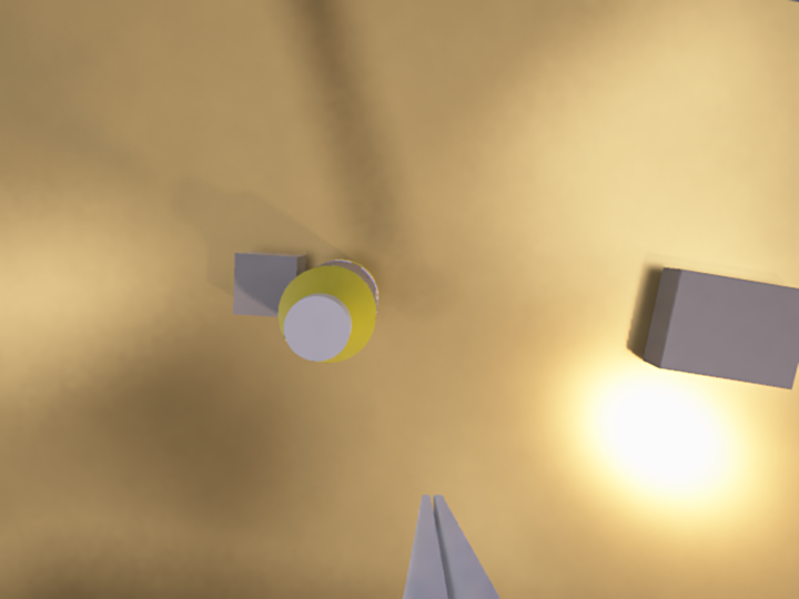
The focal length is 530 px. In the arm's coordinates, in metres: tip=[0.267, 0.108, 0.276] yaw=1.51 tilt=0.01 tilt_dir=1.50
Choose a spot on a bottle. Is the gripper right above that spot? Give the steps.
Bottle: at (325, 315)
Where the gripper would land: (404, 341)
Offset right in the image ≈ -0.040 m
Offset up in the image ≈ 0.039 m
Image right, in the arm's axes = (cos(yaw), sin(yaw)) = (cos(1.51), sin(1.51)) = (0.061, 0.998)
Image up, in the arm's axes = (-sin(yaw), cos(yaw)) = (-0.998, 0.061)
Move = offset right * image right + offset up * image up = -0.040 * (0.061, 0.998) + 0.039 * (-0.998, 0.061) = (-0.041, -0.038) m
New position = tip + move = (0.267, 0.108) + (-0.041, -0.038) = (0.226, 0.070) m
Distance to move = sqrt((-0.041)^2 + (-0.038)^2) = 0.056 m
Lined up (within 0.02 m)? 0.056 >= 0.02, so no
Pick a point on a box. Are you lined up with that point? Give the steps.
Box: at (725, 328)
Where the gripper would land: (404, 341)
Offset right in the image ≈ 0.218 m
Offset up in the image ≈ 0.012 m
Image right, in the arm's axes = (cos(yaw), sin(yaw)) = (cos(1.51), sin(1.51)) = (0.061, 0.998)
Image up, in the arm's axes = (-sin(yaw), cos(yaw)) = (-0.998, 0.061)
Move = offset right * image right + offset up * image up = 0.218 * (0.061, 0.998) + 0.012 * (-0.998, 0.061) = (0.001, 0.218) m
New position = tip + move = (0.267, 0.108) + (0.001, 0.218) = (0.268, 0.326) m
Distance to move = sqrt(0.001^2 + 0.218^2) = 0.218 m
Lined up (within 0.02 m)? 0.218 >= 0.02, so no
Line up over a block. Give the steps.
Block: at (263, 281)
Where the gripper would land: (404, 341)
Offset right in the image ≈ -0.090 m
Offset up in the image ≈ 0.047 m
Image right, in the arm's axes = (cos(yaw), sin(yaw)) = (cos(1.51), sin(1.51)) = (0.061, 0.998)
Image up, in the arm's axes = (-sin(yaw), cos(yaw)) = (-0.998, 0.061)
Move = offset right * image right + offset up * image up = -0.090 * (0.061, 0.998) + 0.047 * (-0.998, 0.061) = (-0.052, -0.087) m
New position = tip + move = (0.267, 0.108) + (-0.052, -0.087) = (0.215, 0.021) m
Distance to move = sqrt((-0.052)^2 + (-0.087)^2) = 0.101 m
Lined up already (within 0.02 m)? 0.101 >= 0.02, so no
